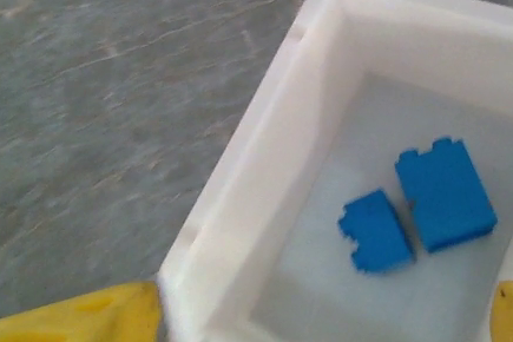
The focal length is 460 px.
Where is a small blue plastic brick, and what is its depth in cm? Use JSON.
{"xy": [452, 210], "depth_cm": 19.0}
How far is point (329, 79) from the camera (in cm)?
21.5
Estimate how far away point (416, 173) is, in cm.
20.0
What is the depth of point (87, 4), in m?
0.342
